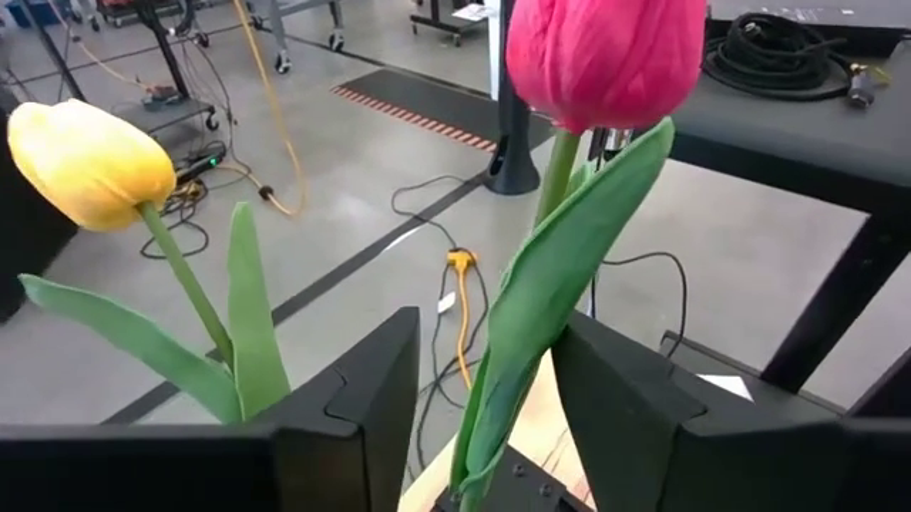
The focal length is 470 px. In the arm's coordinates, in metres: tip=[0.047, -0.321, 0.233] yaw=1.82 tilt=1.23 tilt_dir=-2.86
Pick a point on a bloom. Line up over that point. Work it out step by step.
Bloom: pixel (604, 57)
Going straight down, the gripper lands at: (498, 332)
Gap right in the picture ≈ 0.019 m
Gap up in the picture ≈ 0.012 m
Picture right, in the arm's axes = (cos(yaw), sin(yaw)) = (cos(1.82), sin(1.82)) = (-0.247, 0.969)
Picture up, in the arm's axes = (-sin(yaw), cos(yaw)) = (-0.969, -0.247)
Move = gap right × picture right + gap up × picture up = 0.019 × (-0.247, 0.969) + 0.012 × (-0.969, -0.247) = (-0.016, 0.015) m
Goal = tip + move = (0.047, -0.321) + (-0.016, 0.015) = (0.031, -0.306) m
Distance to move = √((-0.016)² + 0.015²) = 0.022 m
Lined up already (within 0.02 m)? 0.022 ≥ 0.02, so no
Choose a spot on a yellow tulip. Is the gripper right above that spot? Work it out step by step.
Yellow tulip: pixel (86, 164)
Going straight down, the gripper lands at: (498, 332)
Gap right in the picture ≈ -0.116 m
Gap up in the picture ≈ 0.046 m
Picture right, in the arm's axes = (cos(yaw), sin(yaw)) = (cos(1.82), sin(1.82)) = (-0.247, 0.969)
Picture up, in the arm's axes = (-sin(yaw), cos(yaw)) = (-0.969, -0.247)
Move = gap right × picture right + gap up × picture up = -0.116 × (-0.247, 0.969) + 0.046 × (-0.969, -0.247) = (-0.016, -0.124) m
Goal = tip + move = (0.047, -0.321) + (-0.016, -0.124) = (0.031, -0.445) m
Distance to move = √((-0.016)² + (-0.124)²) = 0.125 m
Lined up (within 0.02 m)? 0.125 ≥ 0.02, so no
